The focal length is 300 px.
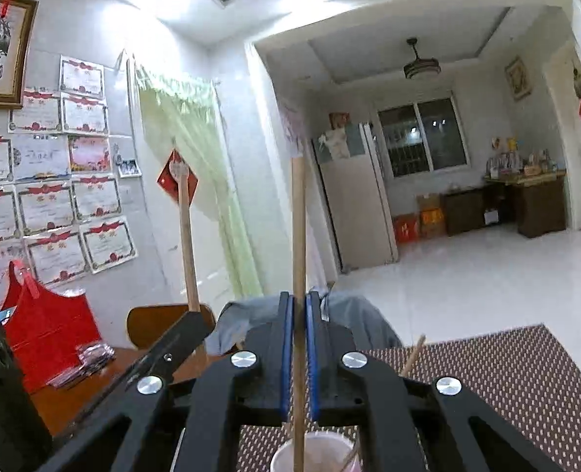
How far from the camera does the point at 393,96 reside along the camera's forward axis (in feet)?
13.57

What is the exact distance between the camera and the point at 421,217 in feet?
13.73

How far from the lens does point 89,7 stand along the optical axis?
1026mm

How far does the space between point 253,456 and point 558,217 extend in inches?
148.77

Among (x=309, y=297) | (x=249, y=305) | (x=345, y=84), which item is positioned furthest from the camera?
(x=345, y=84)

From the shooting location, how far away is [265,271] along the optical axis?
243.0 cm

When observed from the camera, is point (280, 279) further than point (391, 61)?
No

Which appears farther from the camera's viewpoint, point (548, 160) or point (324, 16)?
point (548, 160)

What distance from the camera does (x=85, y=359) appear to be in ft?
2.34

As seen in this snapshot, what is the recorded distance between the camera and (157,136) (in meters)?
1.67

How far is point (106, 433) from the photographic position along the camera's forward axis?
5.3cm

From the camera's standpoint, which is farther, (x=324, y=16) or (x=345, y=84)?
(x=345, y=84)

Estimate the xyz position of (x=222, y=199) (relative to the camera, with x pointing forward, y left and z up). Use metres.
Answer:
(2.279, 0.522, 0.276)

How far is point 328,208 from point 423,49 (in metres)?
2.48

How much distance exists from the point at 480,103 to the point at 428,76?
1.35 metres

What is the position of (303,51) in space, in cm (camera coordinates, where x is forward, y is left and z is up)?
(282.6, -12.8, 196.3)

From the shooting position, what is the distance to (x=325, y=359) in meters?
0.08

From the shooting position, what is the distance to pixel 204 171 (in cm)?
211.7

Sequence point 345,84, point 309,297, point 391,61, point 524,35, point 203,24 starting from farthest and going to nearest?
point 345,84, point 391,61, point 524,35, point 203,24, point 309,297

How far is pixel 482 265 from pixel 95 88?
3.33 metres

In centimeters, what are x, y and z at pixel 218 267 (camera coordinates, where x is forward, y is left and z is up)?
(216.7, 52.1, -22.9)

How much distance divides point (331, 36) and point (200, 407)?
3414 millimetres

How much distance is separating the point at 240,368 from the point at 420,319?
2218mm
